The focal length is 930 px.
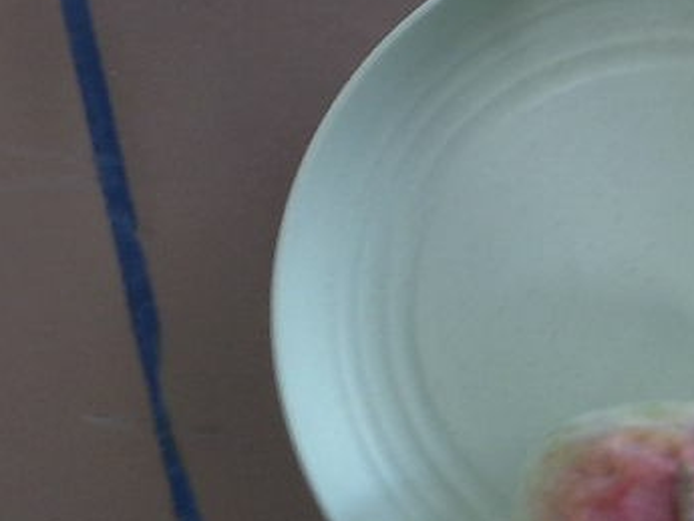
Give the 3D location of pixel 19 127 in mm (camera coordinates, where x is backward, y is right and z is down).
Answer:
(-318, -115, -46)

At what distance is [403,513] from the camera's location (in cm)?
29.0

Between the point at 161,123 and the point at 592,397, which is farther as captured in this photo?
the point at 161,123

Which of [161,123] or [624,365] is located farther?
[161,123]

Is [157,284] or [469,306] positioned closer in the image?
[469,306]

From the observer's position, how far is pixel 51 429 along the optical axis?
12.70 inches

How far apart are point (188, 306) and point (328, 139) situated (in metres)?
0.081

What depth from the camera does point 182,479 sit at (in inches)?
12.44

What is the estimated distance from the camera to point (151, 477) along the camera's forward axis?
0.318 metres

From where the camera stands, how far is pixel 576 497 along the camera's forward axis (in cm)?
22.9

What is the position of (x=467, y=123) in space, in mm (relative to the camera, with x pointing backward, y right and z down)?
(-283, 37, -42)

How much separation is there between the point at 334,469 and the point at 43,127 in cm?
15.2

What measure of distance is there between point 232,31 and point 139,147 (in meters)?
0.051

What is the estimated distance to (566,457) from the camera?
0.239 meters

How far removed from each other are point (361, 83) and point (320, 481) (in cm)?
11.8

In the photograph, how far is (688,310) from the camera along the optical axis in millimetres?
282

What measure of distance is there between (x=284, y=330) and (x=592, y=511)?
0.099 meters

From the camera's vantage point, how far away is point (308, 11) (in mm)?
299

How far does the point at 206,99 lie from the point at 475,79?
90mm

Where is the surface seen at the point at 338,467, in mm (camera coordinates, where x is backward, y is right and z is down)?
(-287, -3, 62)

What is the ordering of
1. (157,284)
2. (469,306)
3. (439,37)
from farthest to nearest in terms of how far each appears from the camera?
1. (157,284)
2. (469,306)
3. (439,37)

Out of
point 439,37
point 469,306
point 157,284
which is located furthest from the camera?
point 157,284

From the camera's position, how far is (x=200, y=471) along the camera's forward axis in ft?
1.033
